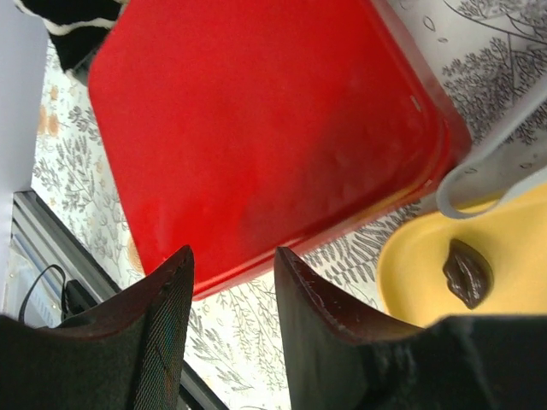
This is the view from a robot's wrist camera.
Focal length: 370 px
- If this photo were printed as a transparency, would the yellow tray at (533, 237) appear on the left or right when viewed face-down?
- Left.
- If you kept only the pixel columns with index above width / 2, would the part of the yellow tray at (533, 237) still be visible?
- Yes.
